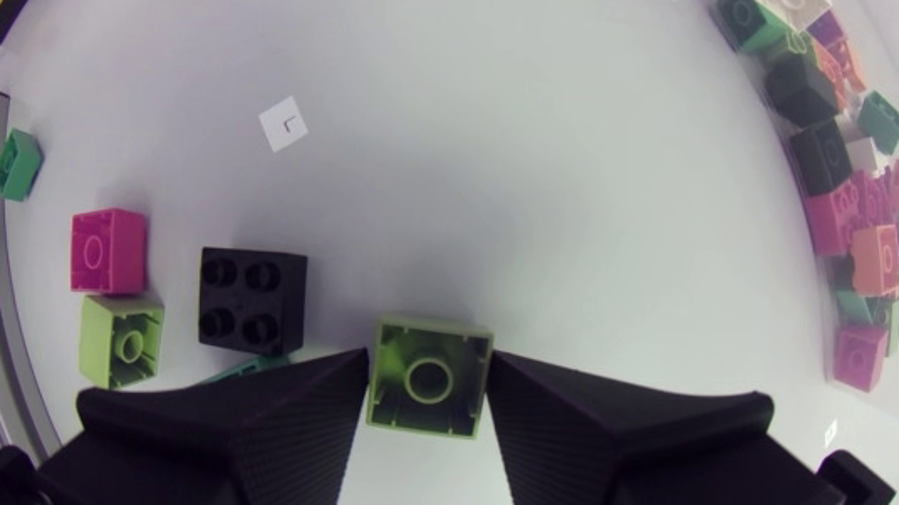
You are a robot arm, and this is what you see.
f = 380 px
Would pushing the black brick @ (254,299) toward the lime brick @ (431,373) send it rightward in this image?
a) yes
b) no
=> a
To narrow the gap between the lime brick @ (431,373) and the black brick @ (254,299) by nudging only the black brick @ (254,299), which side of the black brick @ (254,299) do you touch, right or left, in the camera's view?
a) left
b) right
=> a
